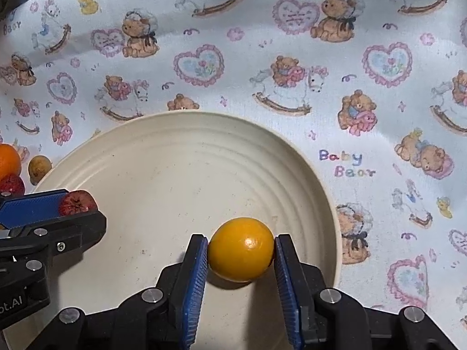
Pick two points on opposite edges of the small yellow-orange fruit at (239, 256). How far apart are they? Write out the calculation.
Actual size ≈ 2.8 cm
Edges: (237, 283), (243, 217)
Apparent size = √((243 - 237)² + (283 - 217)²) = 66 px
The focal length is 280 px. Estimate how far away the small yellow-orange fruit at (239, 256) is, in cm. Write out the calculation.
Distance from the camera = focal length · actual size / apparent size = 280 · 2.8 / 66 = 11.9 cm
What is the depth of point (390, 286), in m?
0.12
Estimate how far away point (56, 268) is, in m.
0.14
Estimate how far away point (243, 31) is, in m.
0.16
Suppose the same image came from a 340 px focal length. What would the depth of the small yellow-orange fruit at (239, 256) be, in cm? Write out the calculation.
Distance from the camera = focal length · actual size / apparent size = 340 · 2.8 / 66 = 14.4 cm
